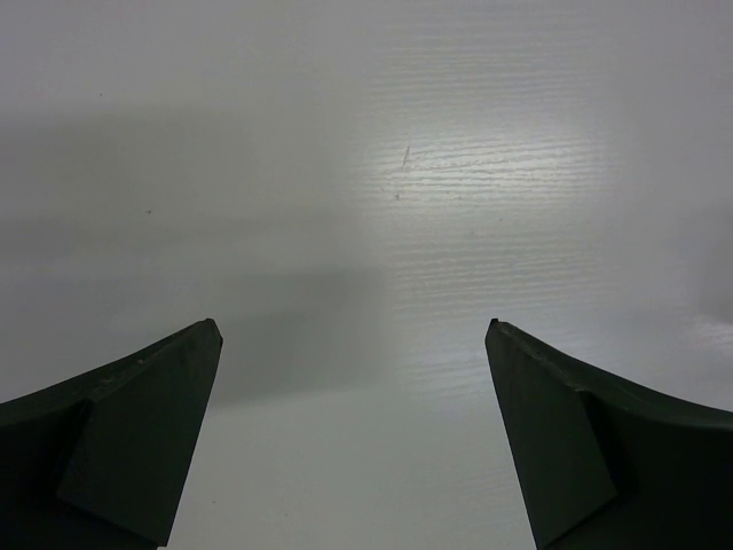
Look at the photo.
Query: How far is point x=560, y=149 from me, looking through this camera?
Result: 23.4 cm
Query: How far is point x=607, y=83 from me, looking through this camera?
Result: 23.0 cm
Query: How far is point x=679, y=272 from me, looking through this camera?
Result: 26.0 cm
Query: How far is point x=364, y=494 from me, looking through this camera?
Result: 26.0 cm
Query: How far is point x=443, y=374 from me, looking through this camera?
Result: 25.1 cm
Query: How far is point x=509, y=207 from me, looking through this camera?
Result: 23.6 cm
